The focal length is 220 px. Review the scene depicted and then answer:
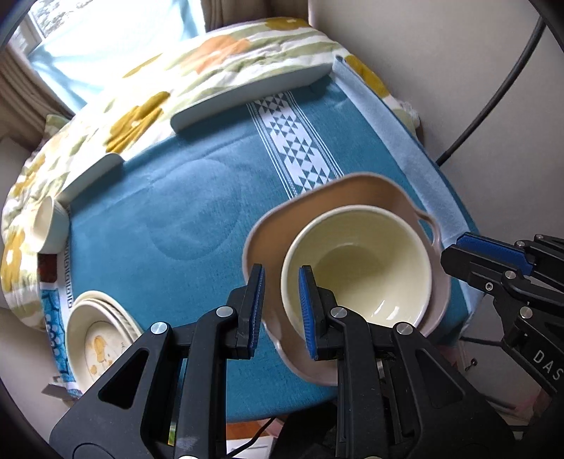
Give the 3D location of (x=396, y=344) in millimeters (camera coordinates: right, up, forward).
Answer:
(41, -45, 61)

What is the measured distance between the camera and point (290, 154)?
10.51 inches

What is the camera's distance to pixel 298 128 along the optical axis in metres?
0.28

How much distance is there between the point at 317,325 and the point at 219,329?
0.119 ft

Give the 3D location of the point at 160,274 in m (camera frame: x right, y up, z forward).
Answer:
(-0.148, -0.068, 0.228)

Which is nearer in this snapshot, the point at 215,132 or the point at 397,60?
the point at 215,132

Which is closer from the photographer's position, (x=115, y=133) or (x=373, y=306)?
(x=373, y=306)

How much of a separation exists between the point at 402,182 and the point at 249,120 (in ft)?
0.74

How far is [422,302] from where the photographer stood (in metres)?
0.11

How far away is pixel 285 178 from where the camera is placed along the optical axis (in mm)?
256

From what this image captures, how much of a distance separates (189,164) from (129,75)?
0.99m

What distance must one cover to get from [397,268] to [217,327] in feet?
0.40

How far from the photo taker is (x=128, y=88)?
2.195ft

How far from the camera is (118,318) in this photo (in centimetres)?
17.0

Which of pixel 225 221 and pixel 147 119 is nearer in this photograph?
pixel 225 221

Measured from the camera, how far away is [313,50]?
0.62 meters

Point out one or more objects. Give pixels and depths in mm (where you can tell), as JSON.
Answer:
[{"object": "matte tan handled dish", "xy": [352, 198]}, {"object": "woven teal cloth", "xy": [176, 219], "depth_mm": 251}]

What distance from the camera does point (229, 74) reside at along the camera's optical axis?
0.61 meters
